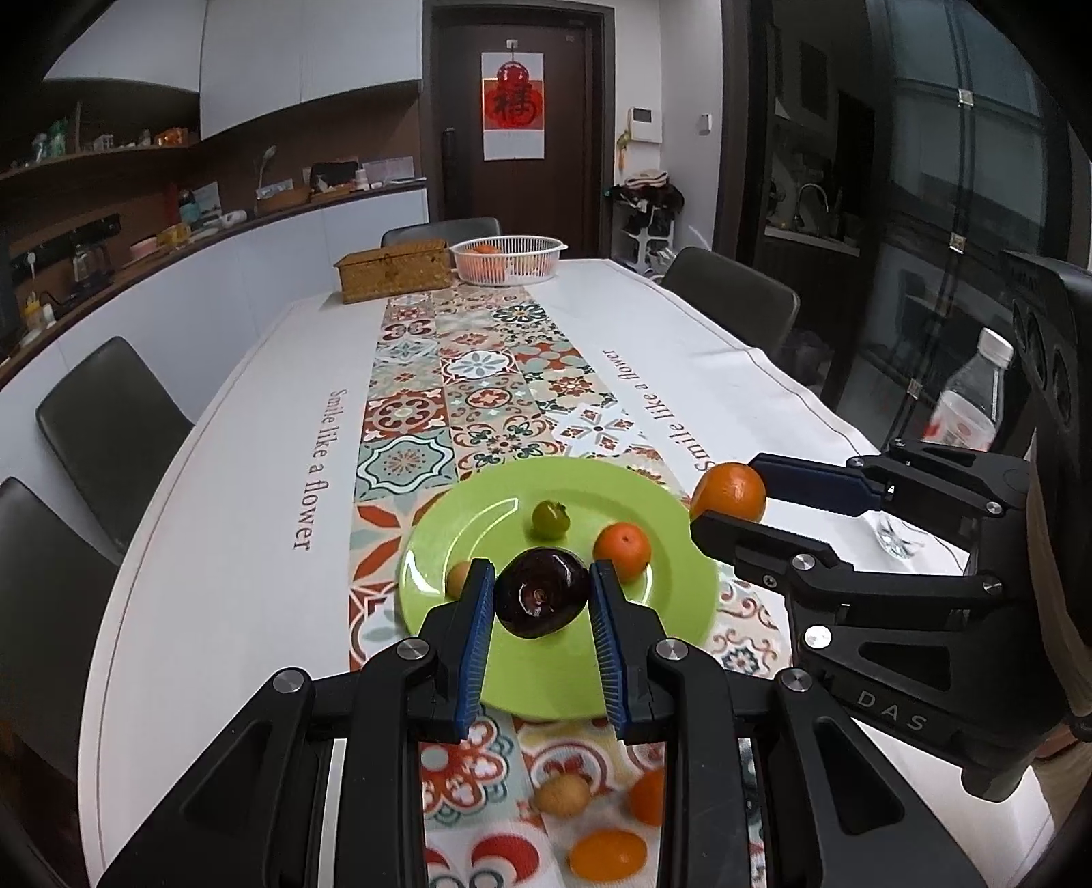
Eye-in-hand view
Input: Would turning the camera right swing it toward or away from the wicker box near (381,272)?
Output: away from
Input: If depth is the z coordinate along the optical axis, pointing away from the lens, is the depth of the small orange near (623,544) lower than that of the dark purple plum?
Output: no
Input: Should a person facing the camera turn left to look at the wicker box near (381,272)?
Output: no
